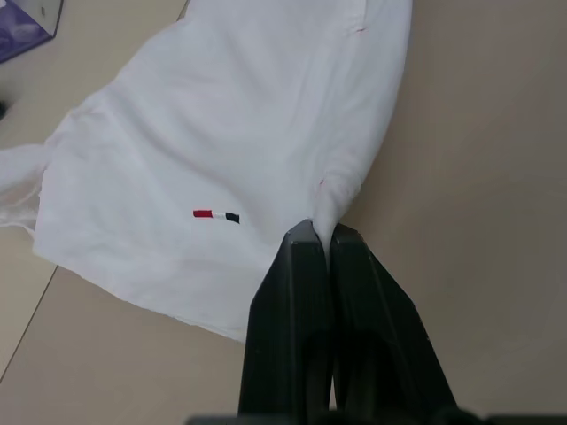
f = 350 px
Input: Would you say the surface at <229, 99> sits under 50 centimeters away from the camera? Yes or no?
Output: yes
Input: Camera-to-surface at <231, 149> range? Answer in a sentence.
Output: From where the picture was taken, the surface at <231, 149> is about 22.1 centimeters away.
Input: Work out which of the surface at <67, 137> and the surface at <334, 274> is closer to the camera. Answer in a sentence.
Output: From the camera's viewpoint, the closer of the surface at <67, 137> and the surface at <334, 274> is the surface at <334, 274>.
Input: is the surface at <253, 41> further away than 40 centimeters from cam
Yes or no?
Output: no
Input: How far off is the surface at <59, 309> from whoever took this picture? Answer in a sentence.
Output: Looking through the camera, the surface at <59, 309> is about 25.7 centimeters away.
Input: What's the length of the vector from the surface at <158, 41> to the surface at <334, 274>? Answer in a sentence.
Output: The surface at <158, 41> and the surface at <334, 274> sit about 27.2 centimeters from each other.
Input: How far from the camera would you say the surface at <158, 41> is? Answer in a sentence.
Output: Looking through the camera, the surface at <158, 41> is about 27.2 centimeters away.
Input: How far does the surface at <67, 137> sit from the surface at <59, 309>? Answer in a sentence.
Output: From the surface at <59, 309> to the surface at <67, 137> it is 13.1 centimeters.
